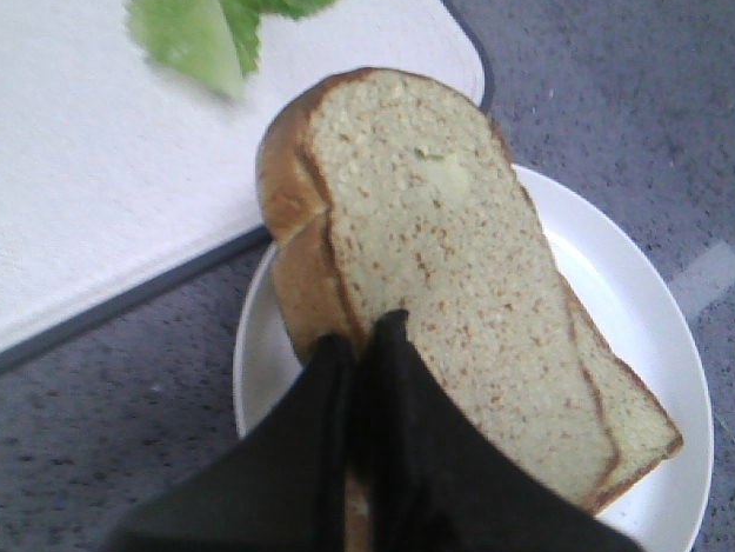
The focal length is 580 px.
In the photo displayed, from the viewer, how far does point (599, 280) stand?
0.25 meters

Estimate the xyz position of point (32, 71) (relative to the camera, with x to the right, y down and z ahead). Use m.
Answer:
(-0.132, -0.081, 0.227)

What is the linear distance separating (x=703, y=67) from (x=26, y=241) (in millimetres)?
345

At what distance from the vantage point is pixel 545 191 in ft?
0.81

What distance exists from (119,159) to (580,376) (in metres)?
0.18

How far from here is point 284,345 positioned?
215mm

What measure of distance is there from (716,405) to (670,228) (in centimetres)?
8.2

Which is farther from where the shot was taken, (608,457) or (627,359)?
(627,359)

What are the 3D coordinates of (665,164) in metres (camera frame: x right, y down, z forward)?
(0.150, -0.056, 0.290)

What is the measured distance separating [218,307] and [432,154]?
113 mm

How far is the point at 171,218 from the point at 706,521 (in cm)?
24.1

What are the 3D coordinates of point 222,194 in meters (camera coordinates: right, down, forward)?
(-0.057, -0.032, 0.228)

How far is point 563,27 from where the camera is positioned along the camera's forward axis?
0.31 m

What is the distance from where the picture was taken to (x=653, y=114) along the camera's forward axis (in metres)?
0.30

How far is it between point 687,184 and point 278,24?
0.703 feet

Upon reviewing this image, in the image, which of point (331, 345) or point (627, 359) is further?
point (627, 359)

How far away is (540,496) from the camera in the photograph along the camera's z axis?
0.222 feet

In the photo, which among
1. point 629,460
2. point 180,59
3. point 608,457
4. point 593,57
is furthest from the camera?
point 593,57

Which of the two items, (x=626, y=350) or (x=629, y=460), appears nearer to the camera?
(x=629, y=460)

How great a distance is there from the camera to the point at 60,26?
0.23 meters

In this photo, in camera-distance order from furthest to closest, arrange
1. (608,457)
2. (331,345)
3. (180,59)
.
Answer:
1. (180,59)
2. (608,457)
3. (331,345)

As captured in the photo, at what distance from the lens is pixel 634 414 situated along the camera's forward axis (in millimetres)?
206

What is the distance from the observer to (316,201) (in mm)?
119
